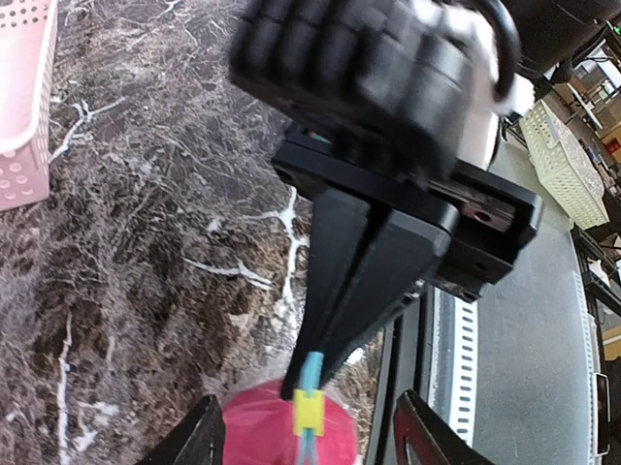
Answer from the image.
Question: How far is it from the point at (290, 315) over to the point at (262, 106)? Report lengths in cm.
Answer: 23.0 cm

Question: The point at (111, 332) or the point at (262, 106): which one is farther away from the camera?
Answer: the point at (262, 106)

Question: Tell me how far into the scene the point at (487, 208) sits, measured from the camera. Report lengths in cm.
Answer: 9.9 cm

